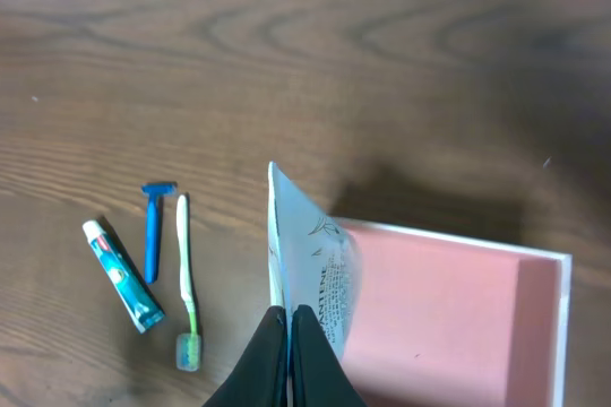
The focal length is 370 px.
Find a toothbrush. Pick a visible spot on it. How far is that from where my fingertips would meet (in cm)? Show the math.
Where the fingertips would meet: at (285, 336), depth ~ 9.5 cm
Toothbrush: at (188, 339), depth ~ 38.9 cm
Ahead = object depth - fingertip depth = 38.9 - 9.5 = 29.4 cm
Right of the fingertips ~ -10.4 cm
Down from the fingertips ~ 11.2 cm
Total distance = sqrt(ahead**2 + right**2 + down**2) = sqrt(29.4**2 + (-10.4)**2 + 11.2**2) = 33.1 cm
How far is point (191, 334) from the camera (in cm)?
39.2
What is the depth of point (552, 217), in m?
0.342
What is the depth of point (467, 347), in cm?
33.8
